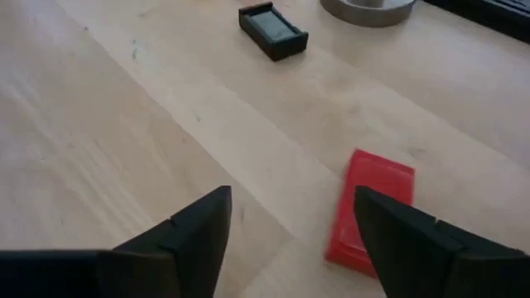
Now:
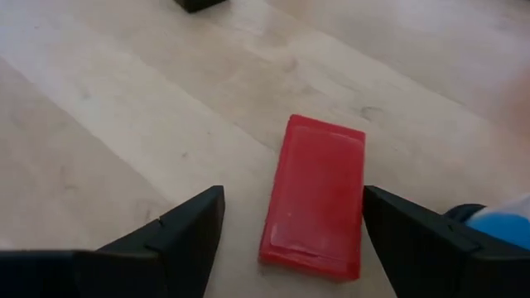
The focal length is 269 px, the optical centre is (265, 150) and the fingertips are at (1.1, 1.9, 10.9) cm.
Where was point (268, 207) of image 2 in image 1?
[334, 216]
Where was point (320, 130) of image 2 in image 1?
[378, 163]
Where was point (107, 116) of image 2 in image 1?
[214, 136]
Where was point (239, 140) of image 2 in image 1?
[313, 165]
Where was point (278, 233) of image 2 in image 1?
[345, 235]
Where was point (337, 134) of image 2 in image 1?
[392, 168]
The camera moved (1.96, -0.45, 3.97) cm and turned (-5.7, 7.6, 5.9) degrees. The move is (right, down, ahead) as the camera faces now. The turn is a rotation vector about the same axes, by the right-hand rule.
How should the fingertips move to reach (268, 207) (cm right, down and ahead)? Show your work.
In image 1: (334, 216)
Lens distortion: small
With the camera's turn undone = (334, 216) rotated by (5.7, -7.6, -5.9) degrees = (301, 182)
Parallax in x = 301 - 268 = 33 px
Pixels from centre = 301 - 265 = 36 px
Depth = (focal length * move right - pixels from centre * move ahead) / parallax = (269 * 1.96 - 36 * 3.97) / 33 = (527.24 - 142.92) / 33 = 384.32 / 33 = 11.6 cm
Right of the camera = (x - centre x) * depth / focal length = (268 - 265) * 11.6 / 269 = 0.1 cm
Down from the camera = (y - centre y) * depth / focal length = (207 - 150) * 11.6 / 269 = 2.5 cm
From the fingertips = (right, down, depth) - fingertips = (0.1, 2.5, 11.6) - (1.1, 1.9, 10.9) = (-1.0, 0.6, 0.7) cm
Between the fingers? yes
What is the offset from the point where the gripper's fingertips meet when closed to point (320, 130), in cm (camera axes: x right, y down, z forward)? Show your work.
In image 1: (378, 163)
Lens distortion: small, but the parallax is too slight for a reliable depth
Depth by eye ~ 11.8 cm
Right of the camera = (x - centre x) * depth / focal length = (320 - 265) * 11.8 / 269 = 2.4 cm
Down from the camera = (y - centre y) * depth / focal length = (130 - 150) * 11.8 / 269 = -0.9 cm
From the fingertips = (right, down, depth) - fingertips = (2.4, -0.9, 11.8) - (1.1, 1.9, 10.9) = (1.3, -2.8, 0.9) cm
Between the fingers? no
